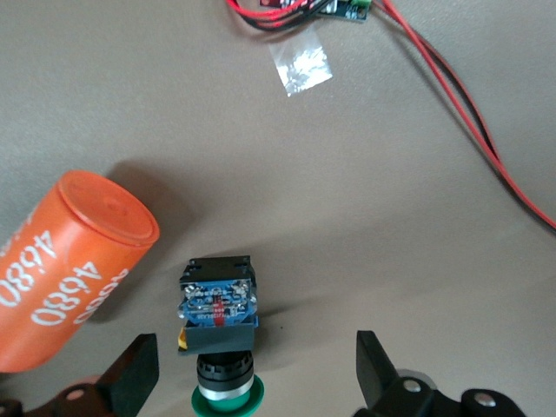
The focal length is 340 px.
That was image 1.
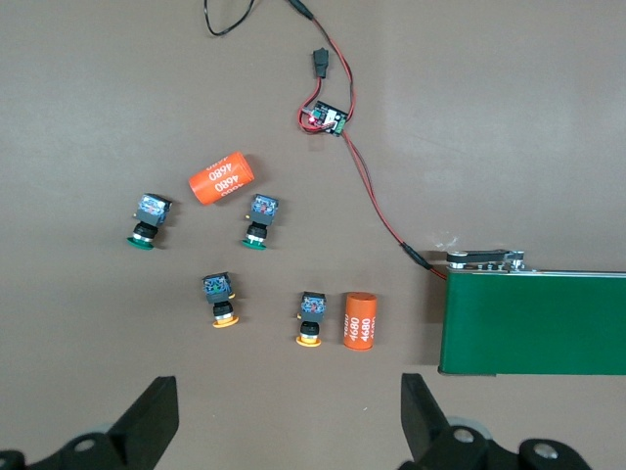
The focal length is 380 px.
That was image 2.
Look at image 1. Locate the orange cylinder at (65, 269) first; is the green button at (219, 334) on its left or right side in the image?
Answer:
Right
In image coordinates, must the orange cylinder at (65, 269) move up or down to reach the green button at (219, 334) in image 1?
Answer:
Down
